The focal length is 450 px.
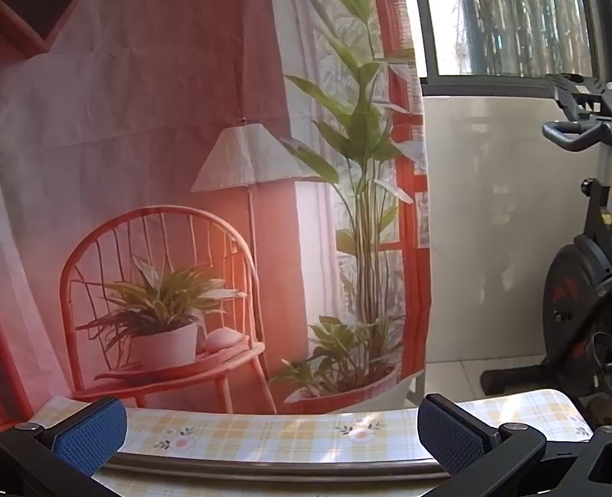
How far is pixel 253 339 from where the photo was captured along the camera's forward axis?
968 millimetres

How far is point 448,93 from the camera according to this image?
139.9cm

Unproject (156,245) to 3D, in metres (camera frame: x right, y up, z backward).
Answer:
(-0.282, 0.008, -0.816)

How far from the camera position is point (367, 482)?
500 millimetres

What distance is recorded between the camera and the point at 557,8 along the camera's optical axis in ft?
4.489

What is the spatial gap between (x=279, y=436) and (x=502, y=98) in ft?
4.249

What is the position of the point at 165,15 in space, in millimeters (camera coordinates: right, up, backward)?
(-253, 448, -734)

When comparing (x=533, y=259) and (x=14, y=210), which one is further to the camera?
(x=533, y=259)

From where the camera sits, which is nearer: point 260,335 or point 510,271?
point 260,335

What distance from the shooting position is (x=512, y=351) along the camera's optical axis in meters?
1.557

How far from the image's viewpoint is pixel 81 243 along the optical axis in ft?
2.443

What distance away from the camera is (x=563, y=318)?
123.0cm

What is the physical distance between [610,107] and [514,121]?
402mm

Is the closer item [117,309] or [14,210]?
[14,210]

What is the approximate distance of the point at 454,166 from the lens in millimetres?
1427

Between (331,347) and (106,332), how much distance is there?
0.531 m

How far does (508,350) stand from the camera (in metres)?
1.558

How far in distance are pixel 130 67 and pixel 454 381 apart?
1404mm

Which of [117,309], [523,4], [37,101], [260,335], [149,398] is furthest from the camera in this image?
[523,4]

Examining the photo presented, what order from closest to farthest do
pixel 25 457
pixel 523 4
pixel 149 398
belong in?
pixel 25 457 < pixel 149 398 < pixel 523 4

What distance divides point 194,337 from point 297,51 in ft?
2.081

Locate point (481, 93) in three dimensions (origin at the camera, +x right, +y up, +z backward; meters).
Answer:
(0.599, 0.535, -1.379)

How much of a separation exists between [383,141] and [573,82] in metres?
0.652
